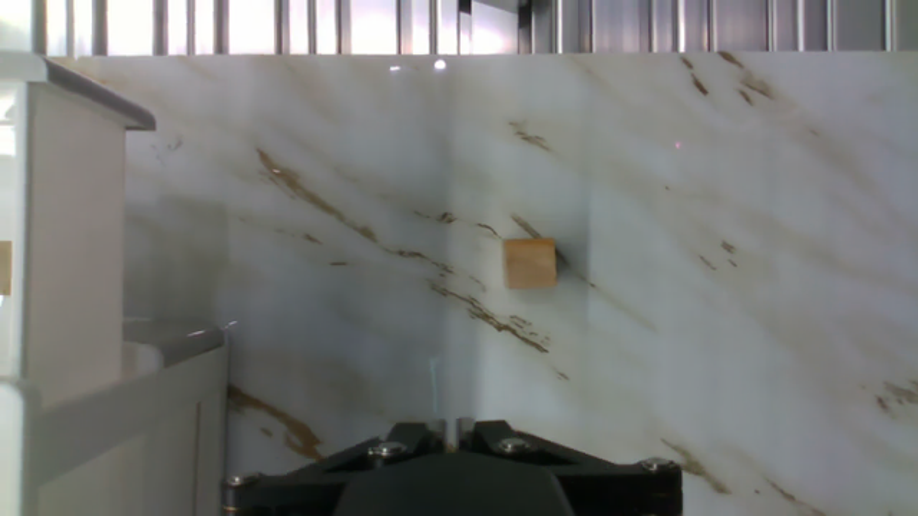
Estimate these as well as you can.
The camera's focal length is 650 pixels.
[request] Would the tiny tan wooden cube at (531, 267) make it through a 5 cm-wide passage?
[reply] Yes
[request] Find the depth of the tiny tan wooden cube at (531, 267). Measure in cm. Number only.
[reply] 39.7
